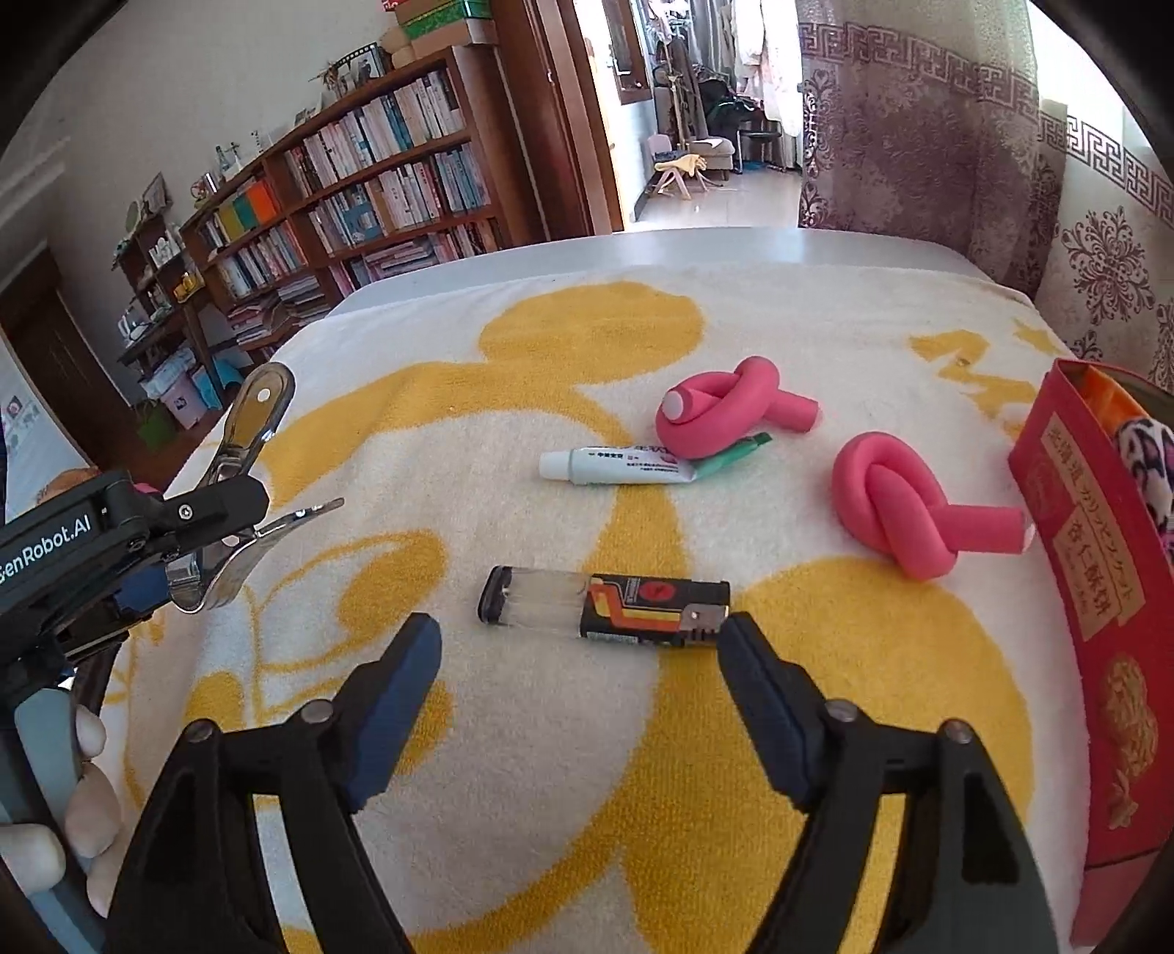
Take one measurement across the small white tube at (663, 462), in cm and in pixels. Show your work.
Actual span ≈ 8.2 cm
Edge pixels: (539, 473), (746, 456)
Apparent span = √((746 − 539)² + (473 − 456)²) = 208 px
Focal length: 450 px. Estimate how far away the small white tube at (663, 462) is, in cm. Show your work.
Distance = focal length × actual span / apparent span = 450 × 8.2 / 208 = 17.7 cm
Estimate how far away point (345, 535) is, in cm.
19.5
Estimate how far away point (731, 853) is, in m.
0.087
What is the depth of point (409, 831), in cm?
10.4
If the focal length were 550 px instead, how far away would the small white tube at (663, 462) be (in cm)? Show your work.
Distance = focal length × actual span / apparent span = 550 × 8.2 / 208 = 21.7 cm
